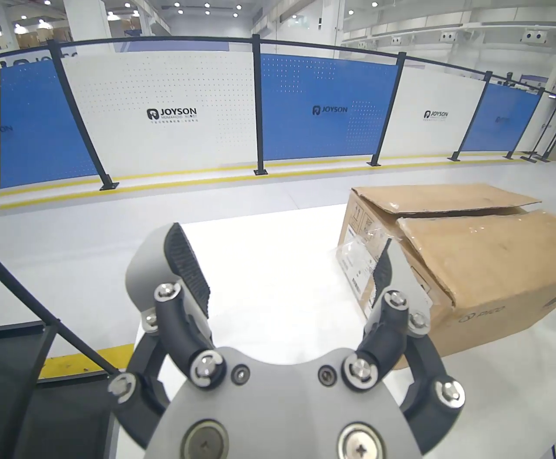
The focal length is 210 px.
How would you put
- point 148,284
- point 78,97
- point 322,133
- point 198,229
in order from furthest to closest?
point 322,133 > point 78,97 > point 198,229 > point 148,284

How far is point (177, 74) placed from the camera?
62.90 inches

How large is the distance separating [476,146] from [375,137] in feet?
5.720

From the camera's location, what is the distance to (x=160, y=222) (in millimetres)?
1557

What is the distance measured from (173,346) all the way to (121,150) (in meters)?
2.418

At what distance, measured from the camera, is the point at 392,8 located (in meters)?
5.765

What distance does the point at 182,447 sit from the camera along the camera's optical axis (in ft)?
0.153

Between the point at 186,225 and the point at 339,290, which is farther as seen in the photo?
the point at 186,225

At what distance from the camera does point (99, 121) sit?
1.638 meters

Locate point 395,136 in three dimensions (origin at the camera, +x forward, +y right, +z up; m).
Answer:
(2.437, 1.347, 1.110)

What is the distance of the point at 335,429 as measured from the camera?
49 mm

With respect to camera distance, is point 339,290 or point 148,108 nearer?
point 339,290

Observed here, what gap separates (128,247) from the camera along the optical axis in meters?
1.330

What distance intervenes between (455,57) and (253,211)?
7275mm

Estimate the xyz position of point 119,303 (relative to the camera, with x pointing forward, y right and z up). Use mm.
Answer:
(1014, -830, -374)

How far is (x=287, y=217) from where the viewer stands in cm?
57.2

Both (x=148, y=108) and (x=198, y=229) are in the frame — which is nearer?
(x=198, y=229)

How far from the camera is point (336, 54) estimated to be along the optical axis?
183.7 cm

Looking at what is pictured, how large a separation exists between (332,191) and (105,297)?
1.864m

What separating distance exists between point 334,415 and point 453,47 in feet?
27.159

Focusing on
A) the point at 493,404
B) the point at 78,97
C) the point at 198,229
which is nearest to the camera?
the point at 493,404

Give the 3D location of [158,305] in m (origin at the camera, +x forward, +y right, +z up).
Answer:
(0.074, -0.045, -0.028)

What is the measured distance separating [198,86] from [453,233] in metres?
2.087
